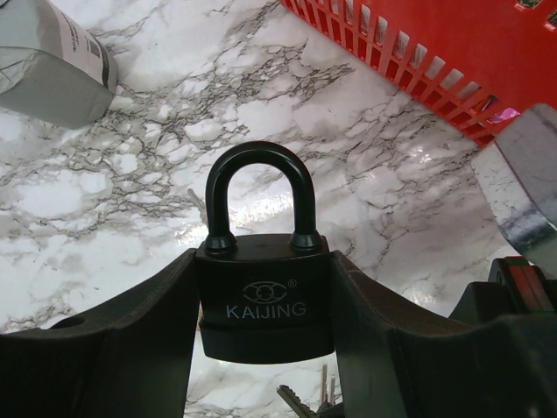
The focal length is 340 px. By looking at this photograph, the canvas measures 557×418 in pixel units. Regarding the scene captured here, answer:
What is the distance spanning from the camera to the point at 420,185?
333mm

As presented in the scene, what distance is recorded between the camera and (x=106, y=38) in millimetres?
378

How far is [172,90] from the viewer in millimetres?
367

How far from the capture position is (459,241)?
32.7 cm

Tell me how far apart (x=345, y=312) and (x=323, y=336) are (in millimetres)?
33

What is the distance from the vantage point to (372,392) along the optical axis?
0.077 meters

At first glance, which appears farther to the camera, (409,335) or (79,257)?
(79,257)

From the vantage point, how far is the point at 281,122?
1.154ft

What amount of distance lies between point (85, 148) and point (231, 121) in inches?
6.58

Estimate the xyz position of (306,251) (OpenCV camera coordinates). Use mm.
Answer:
(11, 16, 132)

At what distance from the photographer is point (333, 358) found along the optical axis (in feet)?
1.113

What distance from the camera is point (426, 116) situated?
0.334m

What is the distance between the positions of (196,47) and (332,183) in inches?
8.03

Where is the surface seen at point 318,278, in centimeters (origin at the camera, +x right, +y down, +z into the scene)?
(1.5, 2.6, 13.0)

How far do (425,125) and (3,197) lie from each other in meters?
0.464

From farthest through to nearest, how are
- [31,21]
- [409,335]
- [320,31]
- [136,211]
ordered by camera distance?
[136,211] → [320,31] → [31,21] → [409,335]

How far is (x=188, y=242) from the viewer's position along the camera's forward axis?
0.360 metres

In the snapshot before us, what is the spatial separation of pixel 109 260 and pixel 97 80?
0.609 feet

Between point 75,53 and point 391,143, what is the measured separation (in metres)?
0.302

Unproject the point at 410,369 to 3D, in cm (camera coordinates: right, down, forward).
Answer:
(2.2, 2.6, 5.6)

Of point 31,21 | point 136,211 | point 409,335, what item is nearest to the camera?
point 409,335
